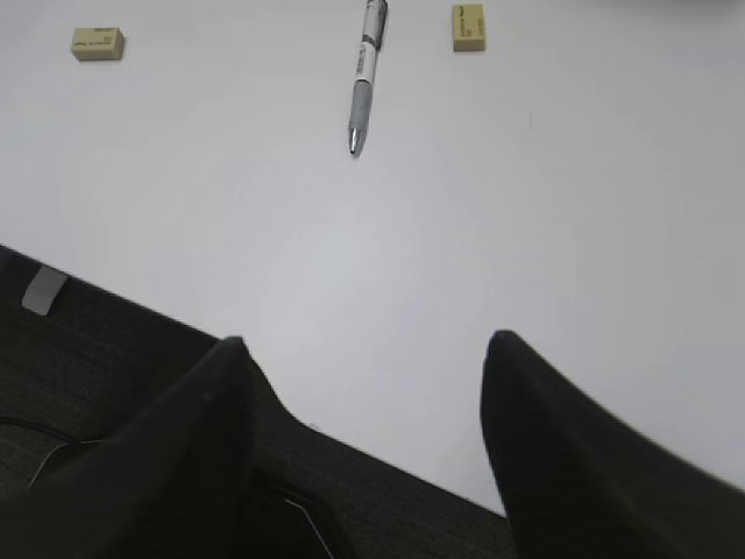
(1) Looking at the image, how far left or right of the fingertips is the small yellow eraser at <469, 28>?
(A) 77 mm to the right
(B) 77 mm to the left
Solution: (A)
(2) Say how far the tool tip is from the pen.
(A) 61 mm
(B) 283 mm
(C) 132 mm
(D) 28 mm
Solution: (B)
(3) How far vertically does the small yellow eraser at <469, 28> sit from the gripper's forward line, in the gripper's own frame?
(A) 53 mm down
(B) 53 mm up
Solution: (B)
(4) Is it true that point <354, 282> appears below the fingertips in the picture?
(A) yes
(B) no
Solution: (B)
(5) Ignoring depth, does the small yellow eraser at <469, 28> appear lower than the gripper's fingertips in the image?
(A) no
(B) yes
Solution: (A)
